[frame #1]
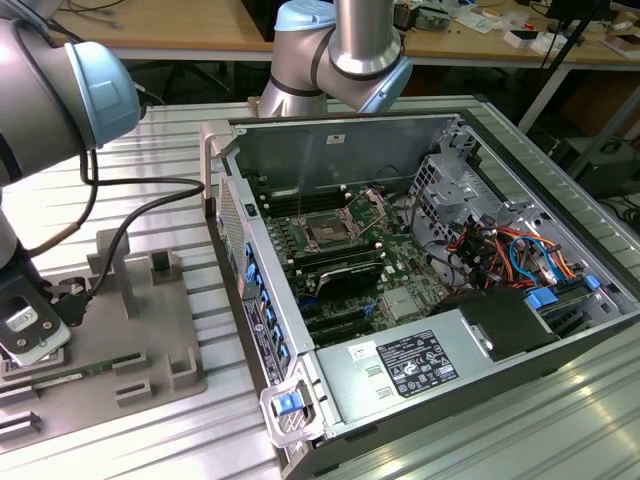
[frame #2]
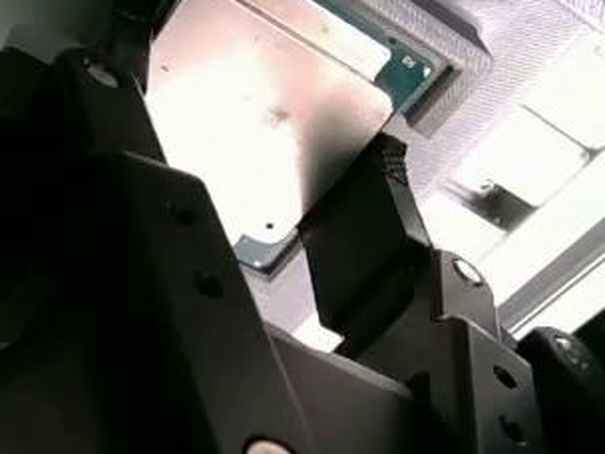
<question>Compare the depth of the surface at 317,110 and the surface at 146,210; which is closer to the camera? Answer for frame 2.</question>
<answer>the surface at 146,210</answer>
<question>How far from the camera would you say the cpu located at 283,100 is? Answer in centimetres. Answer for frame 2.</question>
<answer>14.9 cm</answer>
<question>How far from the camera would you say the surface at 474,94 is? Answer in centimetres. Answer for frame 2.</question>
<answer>15.2 cm</answer>
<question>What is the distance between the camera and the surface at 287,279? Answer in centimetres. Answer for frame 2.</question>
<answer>18.3 cm</answer>
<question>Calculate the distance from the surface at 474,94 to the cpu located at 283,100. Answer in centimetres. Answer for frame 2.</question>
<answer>3.5 cm</answer>
